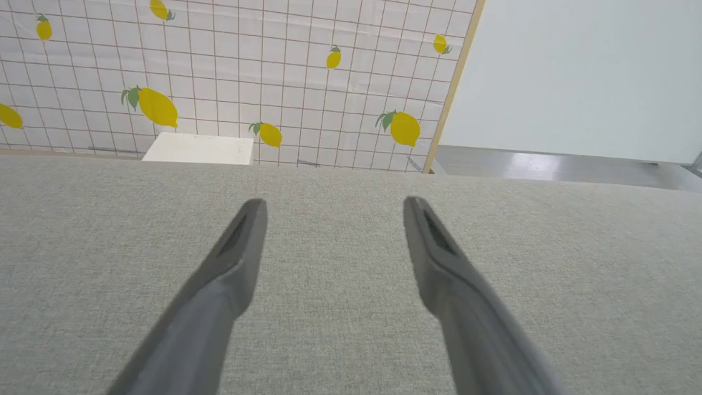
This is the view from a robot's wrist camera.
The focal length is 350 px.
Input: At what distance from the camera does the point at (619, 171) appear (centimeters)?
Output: 136.0 centimeters.
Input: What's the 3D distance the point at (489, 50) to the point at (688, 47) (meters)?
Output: 0.650 meters.
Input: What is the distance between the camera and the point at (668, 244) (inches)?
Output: 14.1 inches.
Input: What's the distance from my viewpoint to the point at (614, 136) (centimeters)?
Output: 124.7 centimeters.
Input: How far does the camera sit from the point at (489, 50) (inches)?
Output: 39.1 inches.
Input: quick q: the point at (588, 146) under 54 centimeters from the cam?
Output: No.
